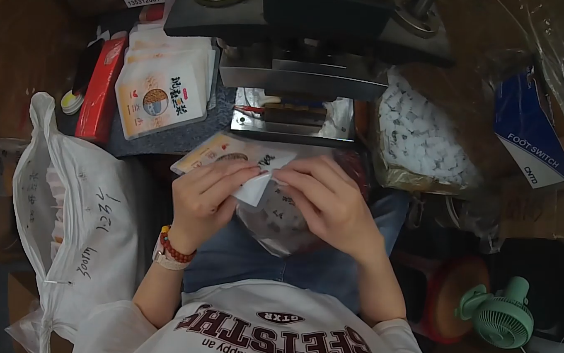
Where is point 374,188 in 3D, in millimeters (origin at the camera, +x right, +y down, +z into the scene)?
(244, 31, 643)

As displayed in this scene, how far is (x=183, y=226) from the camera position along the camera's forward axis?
0.28 meters

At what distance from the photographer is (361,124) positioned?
444 mm

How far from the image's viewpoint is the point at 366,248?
0.855 ft

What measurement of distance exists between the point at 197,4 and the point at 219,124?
0.27 metres

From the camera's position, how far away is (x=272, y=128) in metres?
0.45

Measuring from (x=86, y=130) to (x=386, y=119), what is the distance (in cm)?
54.2

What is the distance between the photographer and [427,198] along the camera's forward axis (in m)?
1.08

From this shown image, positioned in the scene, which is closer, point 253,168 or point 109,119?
point 253,168

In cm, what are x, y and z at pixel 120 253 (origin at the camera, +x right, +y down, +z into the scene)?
(-29.3, 14.2, 38.4)

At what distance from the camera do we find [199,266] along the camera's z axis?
488mm

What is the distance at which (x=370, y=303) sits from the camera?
1.034 feet

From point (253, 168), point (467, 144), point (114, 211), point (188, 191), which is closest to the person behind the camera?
point (188, 191)

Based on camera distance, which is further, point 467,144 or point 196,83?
point 196,83

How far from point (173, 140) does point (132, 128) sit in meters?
0.09

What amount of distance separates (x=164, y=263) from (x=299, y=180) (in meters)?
0.20

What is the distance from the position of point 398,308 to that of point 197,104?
472 millimetres

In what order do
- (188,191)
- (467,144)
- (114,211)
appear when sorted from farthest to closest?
(114,211)
(467,144)
(188,191)

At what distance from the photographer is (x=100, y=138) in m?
0.37

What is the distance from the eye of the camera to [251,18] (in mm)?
167

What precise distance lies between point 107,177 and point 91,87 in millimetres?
189

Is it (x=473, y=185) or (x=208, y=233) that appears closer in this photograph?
(x=208, y=233)

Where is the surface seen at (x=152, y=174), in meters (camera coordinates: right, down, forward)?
(-0.338, -0.006, 0.608)
